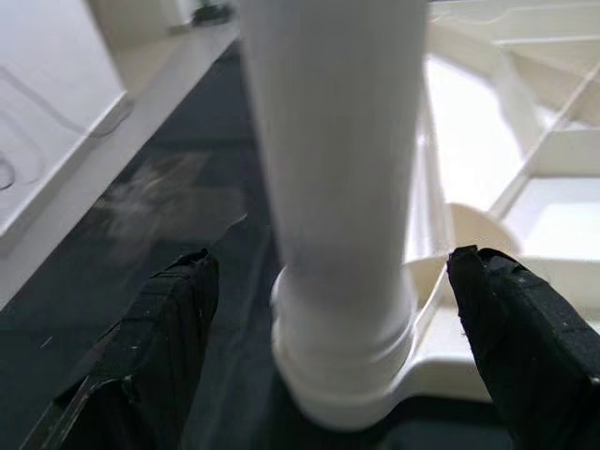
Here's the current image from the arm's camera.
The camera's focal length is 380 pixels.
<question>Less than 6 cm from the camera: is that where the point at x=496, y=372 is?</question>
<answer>No.</answer>
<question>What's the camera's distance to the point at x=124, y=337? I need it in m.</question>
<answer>Estimated at 0.066 m.</answer>
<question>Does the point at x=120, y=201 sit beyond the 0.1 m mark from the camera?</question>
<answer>Yes.</answer>
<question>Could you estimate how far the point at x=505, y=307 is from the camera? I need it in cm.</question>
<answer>About 7.7 cm from the camera.</answer>
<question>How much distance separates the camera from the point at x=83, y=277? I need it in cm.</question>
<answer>Depth: 21.2 cm.</answer>
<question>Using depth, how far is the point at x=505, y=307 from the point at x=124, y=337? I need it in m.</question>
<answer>Close to 0.072 m.</answer>
